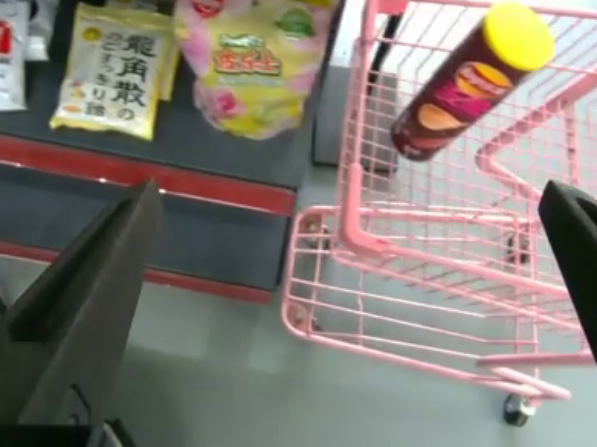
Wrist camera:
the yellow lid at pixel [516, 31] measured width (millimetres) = 68
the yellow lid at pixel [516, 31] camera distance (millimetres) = 434
